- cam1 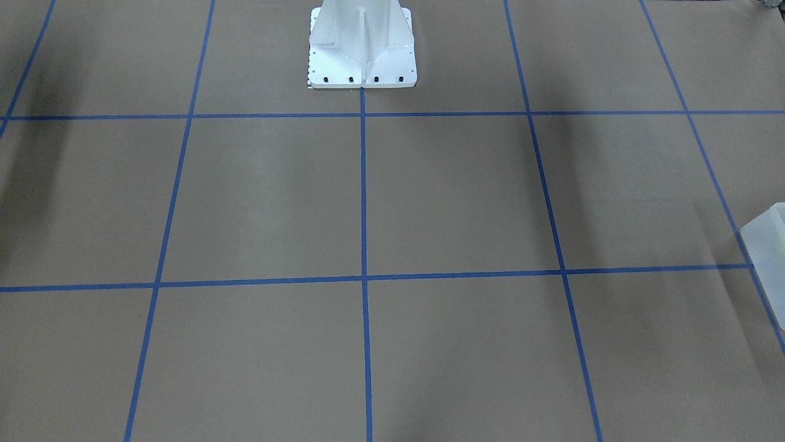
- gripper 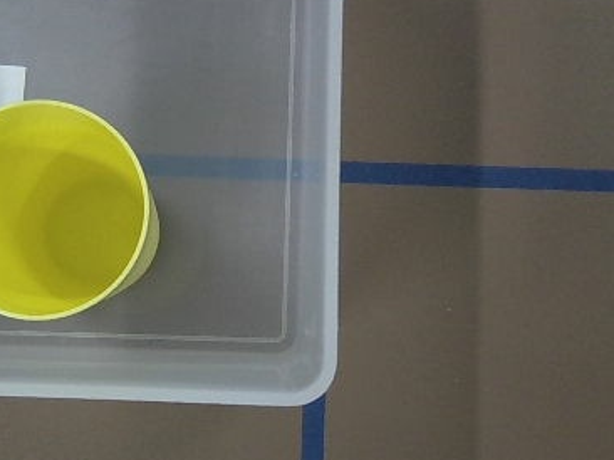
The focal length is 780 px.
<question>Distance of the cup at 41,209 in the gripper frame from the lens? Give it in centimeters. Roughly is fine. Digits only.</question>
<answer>34</answer>
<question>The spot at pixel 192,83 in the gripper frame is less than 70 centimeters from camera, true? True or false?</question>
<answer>true</answer>
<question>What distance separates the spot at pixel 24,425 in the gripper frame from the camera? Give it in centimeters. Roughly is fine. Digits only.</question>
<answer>34</answer>
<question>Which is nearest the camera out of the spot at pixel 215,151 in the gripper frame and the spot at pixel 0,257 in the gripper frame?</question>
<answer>spot at pixel 0,257 in the gripper frame</answer>
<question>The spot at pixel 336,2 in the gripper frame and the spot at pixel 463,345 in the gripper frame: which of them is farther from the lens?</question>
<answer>spot at pixel 463,345 in the gripper frame</answer>
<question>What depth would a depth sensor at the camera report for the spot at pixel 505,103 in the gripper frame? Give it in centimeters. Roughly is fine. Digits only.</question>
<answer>36</answer>
